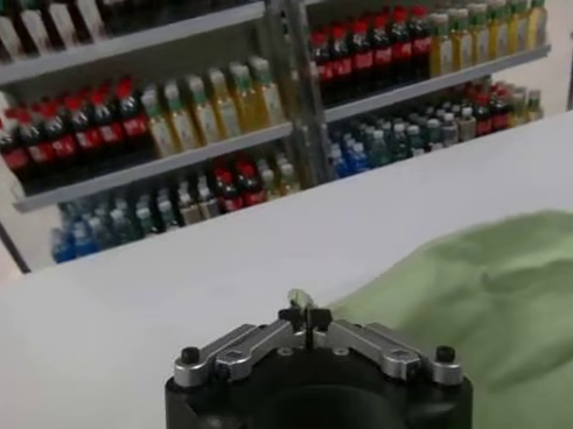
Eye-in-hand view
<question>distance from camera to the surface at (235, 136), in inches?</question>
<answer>It's 49.0 inches away.</answer>
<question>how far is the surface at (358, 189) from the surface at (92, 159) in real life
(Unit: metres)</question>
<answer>My estimate is 0.937 metres.</answer>
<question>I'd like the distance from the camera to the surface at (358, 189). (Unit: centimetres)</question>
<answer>Somewhere near 57.0 centimetres.</answer>
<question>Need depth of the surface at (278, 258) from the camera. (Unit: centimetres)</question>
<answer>That's 45.6 centimetres.</answer>
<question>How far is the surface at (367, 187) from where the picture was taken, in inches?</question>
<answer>Roughly 22.4 inches.</answer>
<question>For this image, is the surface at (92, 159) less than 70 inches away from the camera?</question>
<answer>Yes.</answer>
